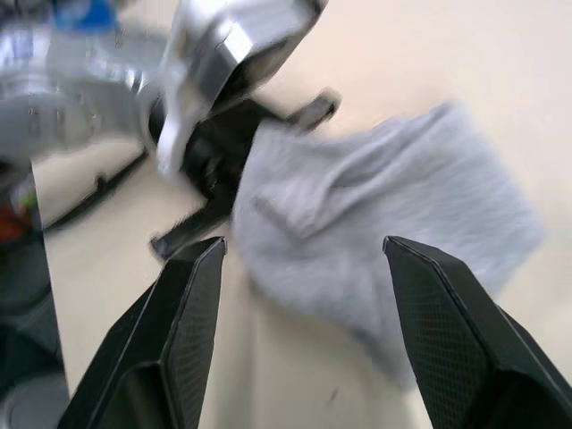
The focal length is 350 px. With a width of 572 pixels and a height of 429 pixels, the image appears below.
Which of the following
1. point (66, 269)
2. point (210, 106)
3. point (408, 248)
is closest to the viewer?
point (408, 248)

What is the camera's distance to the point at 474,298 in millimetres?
66

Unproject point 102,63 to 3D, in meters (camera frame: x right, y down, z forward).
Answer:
(-0.094, -0.075, 0.180)

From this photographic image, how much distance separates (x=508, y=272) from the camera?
0.14 metres

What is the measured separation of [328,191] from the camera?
0.510 ft

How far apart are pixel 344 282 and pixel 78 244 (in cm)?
19.5

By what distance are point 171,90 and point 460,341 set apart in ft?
0.43

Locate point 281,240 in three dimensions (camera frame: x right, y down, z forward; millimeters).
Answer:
(-2, 13, 154)

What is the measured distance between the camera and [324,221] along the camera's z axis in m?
0.15

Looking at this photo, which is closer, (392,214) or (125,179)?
(392,214)

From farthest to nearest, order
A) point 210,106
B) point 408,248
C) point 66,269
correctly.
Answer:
point 66,269 → point 210,106 → point 408,248

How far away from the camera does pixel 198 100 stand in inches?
5.50

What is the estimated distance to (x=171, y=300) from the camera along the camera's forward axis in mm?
67

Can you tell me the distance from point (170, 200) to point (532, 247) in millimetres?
201

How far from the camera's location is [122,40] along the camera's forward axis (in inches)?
7.35

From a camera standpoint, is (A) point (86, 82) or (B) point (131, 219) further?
(B) point (131, 219)

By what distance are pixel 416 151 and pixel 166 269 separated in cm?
12.2

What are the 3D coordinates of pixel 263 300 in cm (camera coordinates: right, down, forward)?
(-1.1, 4.3, 17.0)

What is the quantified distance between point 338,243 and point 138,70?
135mm

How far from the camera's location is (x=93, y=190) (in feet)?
0.84

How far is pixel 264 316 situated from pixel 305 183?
2.58 inches

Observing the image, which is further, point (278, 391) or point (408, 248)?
point (278, 391)

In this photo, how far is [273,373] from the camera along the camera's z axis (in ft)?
0.50
